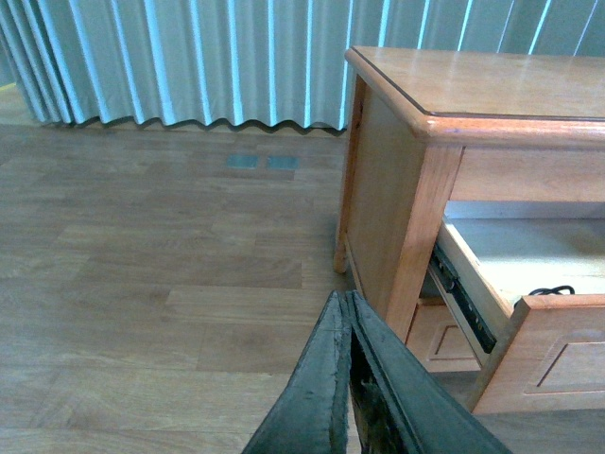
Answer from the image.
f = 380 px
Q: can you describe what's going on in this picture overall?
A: it's an indoor scene with a wood-look plank floor and a brown wooden cabinet on the right with an open drawer. pale blue pleated curtains hang along the back, and a dark pointed gripper pokes in from the bottom of the frame.
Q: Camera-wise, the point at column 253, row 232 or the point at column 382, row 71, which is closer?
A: point at column 382, row 71
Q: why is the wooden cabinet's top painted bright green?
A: it isn't green, the cabinet's top is a brown wood finish.
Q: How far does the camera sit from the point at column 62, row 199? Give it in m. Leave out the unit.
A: 1.32
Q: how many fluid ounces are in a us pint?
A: there are 16 us fluid ounces in a us pint.
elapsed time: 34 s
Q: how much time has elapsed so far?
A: 34 seconds
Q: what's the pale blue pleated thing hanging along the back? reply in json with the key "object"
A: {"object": "curtain"}
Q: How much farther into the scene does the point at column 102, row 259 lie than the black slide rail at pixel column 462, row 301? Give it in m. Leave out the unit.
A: 0.64
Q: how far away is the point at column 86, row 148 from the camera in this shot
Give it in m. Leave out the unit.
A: 1.76
